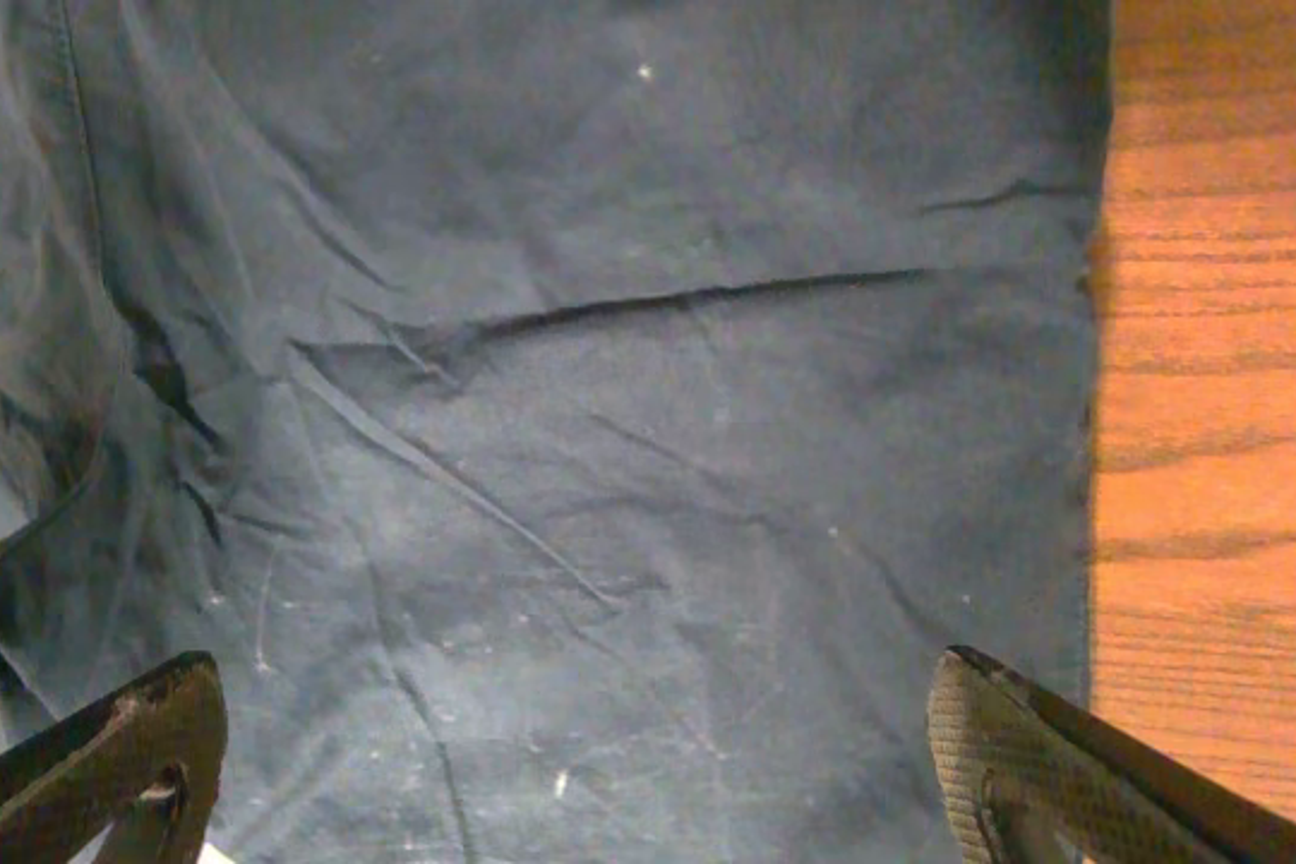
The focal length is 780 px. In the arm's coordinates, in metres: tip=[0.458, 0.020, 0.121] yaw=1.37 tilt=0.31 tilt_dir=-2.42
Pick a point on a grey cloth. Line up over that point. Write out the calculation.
Grey cloth: at (464, 358)
Going straight down, the gripper lands at: (689, 443)
Offset right in the image ≈ -0.068 m
Offset up in the image ≈ 0.021 m
Image right, in the arm's axes = (cos(yaw), sin(yaw)) = (cos(1.37), sin(1.37)) = (0.199, 0.980)
Image up, in the arm's axes = (-sin(yaw), cos(yaw)) = (-0.980, 0.199)
Move = offset right × image right + offset up × image up = -0.068 × (0.199, 0.980) + 0.021 × (-0.980, 0.199) = (-0.034, -0.062) m
New position = tip + move = (0.458, 0.020) + (-0.034, -0.062) = (0.424, -0.042) m
Length of the move = √((-0.034)² + (-0.062)²) = 0.071 m
Lined up before moving (within 0.02 m)? 0.071 ≥ 0.02, so no
